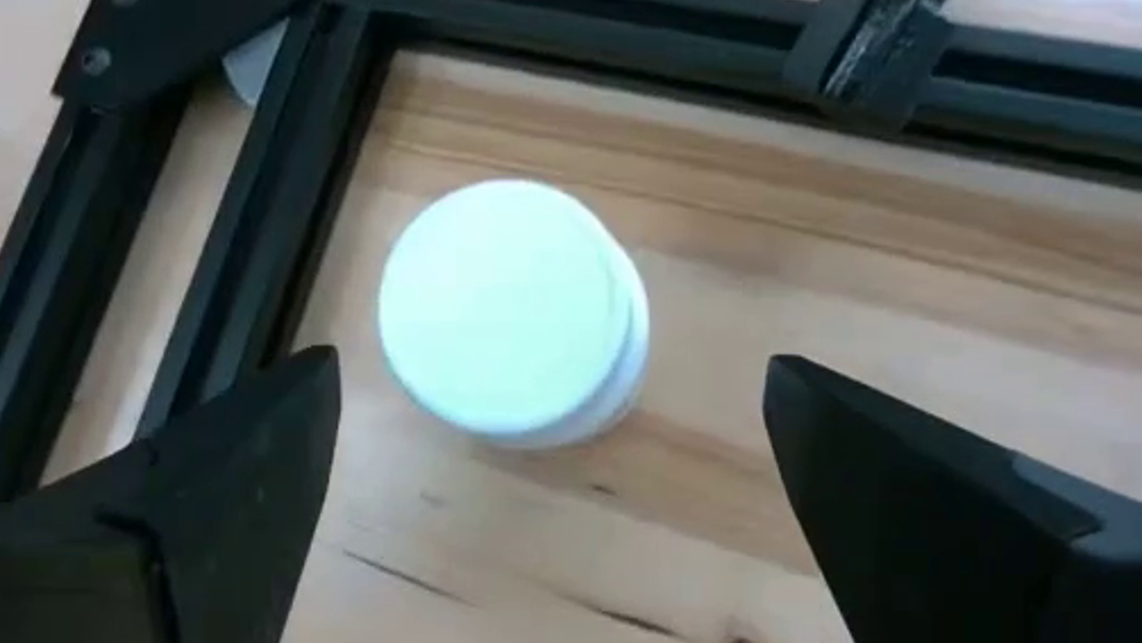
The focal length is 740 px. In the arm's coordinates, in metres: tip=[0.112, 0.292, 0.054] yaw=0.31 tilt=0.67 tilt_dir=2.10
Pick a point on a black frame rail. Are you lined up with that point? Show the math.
Black frame rail: pixel (1095, 110)
Going straight down, the gripper lands at: (565, 391)
Error right in the image ≈ 0.102 m
Error up in the image ≈ 0.057 m
Image right, in the arm's axes = (cos(yaw), sin(yaw)) = (cos(0.31), sin(0.31)) = (0.952, 0.305)
Image up, in the arm's axes = (-sin(yaw), cos(yaw)) = (-0.305, 0.952)
Move = error right * image right + error up * image up = 0.102 * (0.952, 0.305) + 0.057 * (-0.305, 0.952) = (0.080, 0.085) m
New position = tip + move = (0.112, 0.292) + (0.080, 0.085) = (0.192, 0.377) m
Distance to move = sqrt(0.080^2 + 0.085^2) = 0.117 m
Lined up (within 0.02 m)? 0.117 >= 0.02, so no
